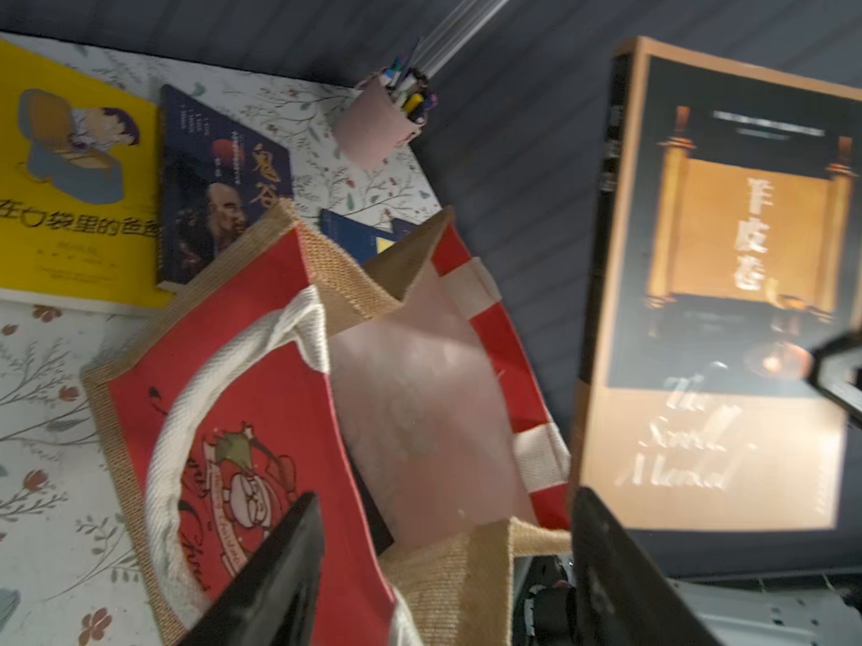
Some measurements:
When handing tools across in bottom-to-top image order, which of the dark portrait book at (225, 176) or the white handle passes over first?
the white handle
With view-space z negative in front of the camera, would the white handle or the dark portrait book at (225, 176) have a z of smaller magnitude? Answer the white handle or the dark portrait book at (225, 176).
the white handle
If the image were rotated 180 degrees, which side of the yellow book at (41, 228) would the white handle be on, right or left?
left
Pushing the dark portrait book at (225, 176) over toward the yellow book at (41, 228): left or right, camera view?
left
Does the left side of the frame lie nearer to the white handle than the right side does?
yes
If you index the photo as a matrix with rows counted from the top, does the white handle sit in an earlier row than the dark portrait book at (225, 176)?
no
